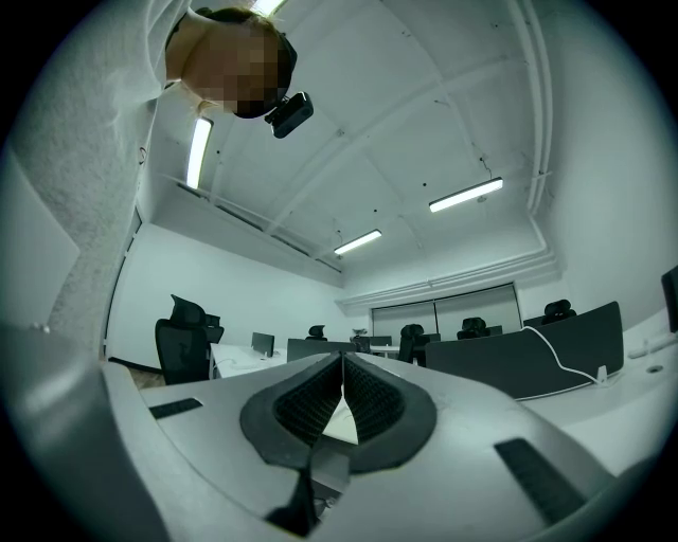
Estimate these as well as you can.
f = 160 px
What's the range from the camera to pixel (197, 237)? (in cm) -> 248.3
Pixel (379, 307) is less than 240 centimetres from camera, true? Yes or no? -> No
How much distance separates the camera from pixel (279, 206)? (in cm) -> 321.3
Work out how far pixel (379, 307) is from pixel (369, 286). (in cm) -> 73.8
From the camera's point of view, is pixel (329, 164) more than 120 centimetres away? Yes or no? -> Yes
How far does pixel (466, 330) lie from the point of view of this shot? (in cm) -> 192.6
